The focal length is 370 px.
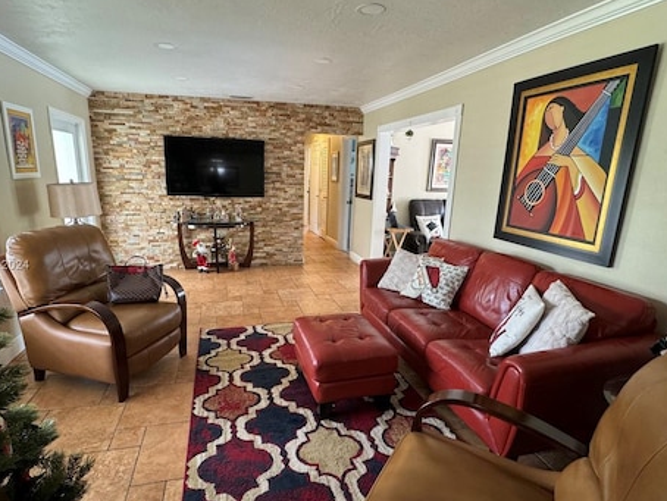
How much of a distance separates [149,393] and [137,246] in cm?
348

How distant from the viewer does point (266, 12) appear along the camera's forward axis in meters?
2.38

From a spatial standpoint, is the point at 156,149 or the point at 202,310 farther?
the point at 156,149

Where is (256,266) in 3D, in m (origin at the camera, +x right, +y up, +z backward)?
(-1.22, -0.27, -5.70)

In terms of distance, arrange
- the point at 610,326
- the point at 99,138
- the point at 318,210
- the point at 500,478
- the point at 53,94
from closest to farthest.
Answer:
the point at 500,478 < the point at 610,326 < the point at 53,94 < the point at 99,138 < the point at 318,210

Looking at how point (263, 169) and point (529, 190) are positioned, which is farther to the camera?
point (263, 169)

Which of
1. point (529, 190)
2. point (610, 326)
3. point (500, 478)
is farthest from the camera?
point (529, 190)

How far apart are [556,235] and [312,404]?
2016 millimetres

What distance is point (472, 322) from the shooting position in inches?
107

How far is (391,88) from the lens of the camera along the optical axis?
4.52m

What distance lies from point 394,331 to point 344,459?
3.48ft

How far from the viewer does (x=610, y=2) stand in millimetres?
2244

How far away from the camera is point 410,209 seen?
6063 mm

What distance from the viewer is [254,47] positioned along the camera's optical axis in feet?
9.97

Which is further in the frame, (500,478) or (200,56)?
(200,56)

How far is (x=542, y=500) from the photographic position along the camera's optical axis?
3.97ft

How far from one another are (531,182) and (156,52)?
126 inches

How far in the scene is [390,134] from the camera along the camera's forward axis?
16.9ft

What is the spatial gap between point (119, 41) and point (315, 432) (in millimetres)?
3234

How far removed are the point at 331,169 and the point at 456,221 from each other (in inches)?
167

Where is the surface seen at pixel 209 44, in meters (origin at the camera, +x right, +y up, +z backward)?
(-1.00, 1.62, -2.97)

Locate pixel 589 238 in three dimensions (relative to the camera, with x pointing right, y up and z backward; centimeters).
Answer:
(160, 7, -246)

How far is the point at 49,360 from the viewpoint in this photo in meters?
2.34
